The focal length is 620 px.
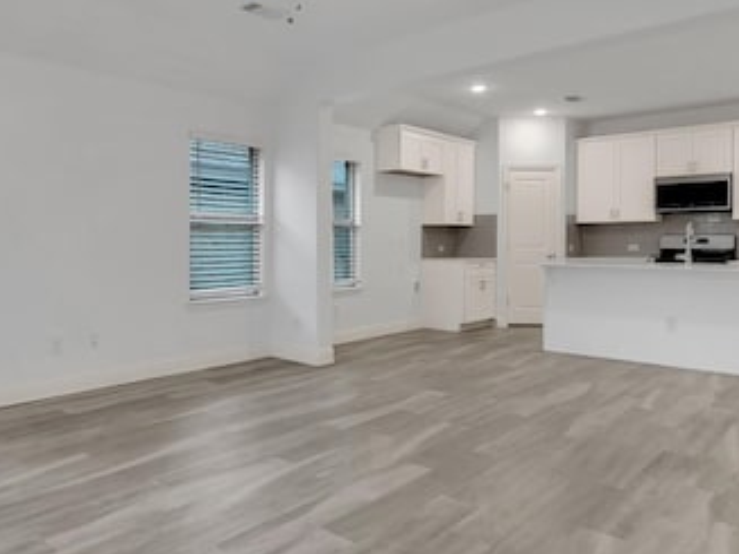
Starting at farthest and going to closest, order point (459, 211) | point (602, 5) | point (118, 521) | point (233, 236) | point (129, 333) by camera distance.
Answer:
1. point (459, 211)
2. point (233, 236)
3. point (129, 333)
4. point (602, 5)
5. point (118, 521)

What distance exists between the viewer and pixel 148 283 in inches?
202

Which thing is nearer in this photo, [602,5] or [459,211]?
[602,5]

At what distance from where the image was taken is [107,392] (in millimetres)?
4668

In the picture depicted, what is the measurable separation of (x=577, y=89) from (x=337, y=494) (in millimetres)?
5879

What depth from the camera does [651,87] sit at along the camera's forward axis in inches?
289

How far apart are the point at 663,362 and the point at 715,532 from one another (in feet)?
12.0

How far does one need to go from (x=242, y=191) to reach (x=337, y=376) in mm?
2081

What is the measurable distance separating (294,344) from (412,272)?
2669 mm

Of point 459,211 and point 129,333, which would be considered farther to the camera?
point 459,211

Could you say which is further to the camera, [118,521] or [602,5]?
[602,5]

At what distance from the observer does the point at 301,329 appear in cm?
609

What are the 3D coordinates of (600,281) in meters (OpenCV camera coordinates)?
(2.23, 0.02, 6.64)

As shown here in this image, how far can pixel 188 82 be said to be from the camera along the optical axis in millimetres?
5201

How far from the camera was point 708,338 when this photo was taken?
6.05 metres

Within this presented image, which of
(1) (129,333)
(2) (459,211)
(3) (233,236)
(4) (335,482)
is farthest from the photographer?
(2) (459,211)

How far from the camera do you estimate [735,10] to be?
12.5ft

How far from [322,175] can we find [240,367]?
1.98 m

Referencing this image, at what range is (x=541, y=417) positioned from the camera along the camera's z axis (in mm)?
4440

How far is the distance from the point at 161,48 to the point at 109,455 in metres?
3.08

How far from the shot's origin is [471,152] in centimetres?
893

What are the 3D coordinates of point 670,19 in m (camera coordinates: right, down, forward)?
(1.76, -1.55, 3.95)

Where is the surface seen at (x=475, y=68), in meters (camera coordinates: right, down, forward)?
(0.77, -1.60, 4.83)
